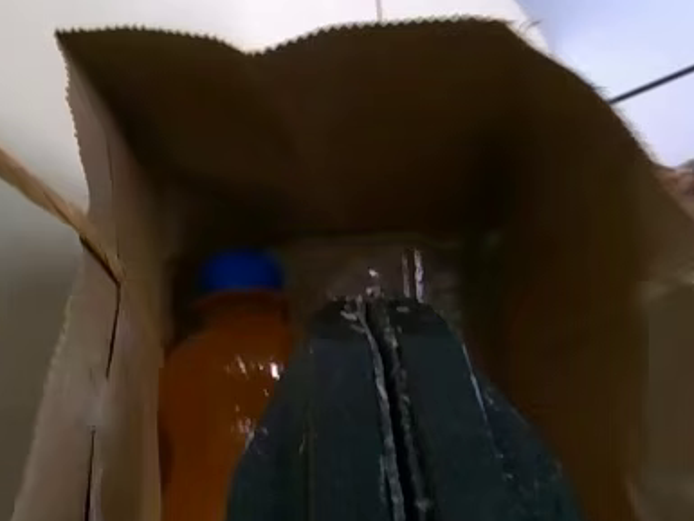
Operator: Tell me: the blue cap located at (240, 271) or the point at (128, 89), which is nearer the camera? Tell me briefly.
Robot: The point at (128, 89) is closest.
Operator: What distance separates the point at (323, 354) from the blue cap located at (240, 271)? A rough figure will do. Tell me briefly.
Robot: Somewhere around 115 mm.
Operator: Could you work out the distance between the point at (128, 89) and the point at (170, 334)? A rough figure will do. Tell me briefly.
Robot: Just about 71 mm.
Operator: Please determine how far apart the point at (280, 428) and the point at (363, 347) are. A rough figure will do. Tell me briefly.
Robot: Around 13 mm.
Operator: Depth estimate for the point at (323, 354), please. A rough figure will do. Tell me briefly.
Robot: Around 74 mm.
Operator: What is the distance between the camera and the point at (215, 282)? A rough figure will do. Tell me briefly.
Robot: That's 183 mm.
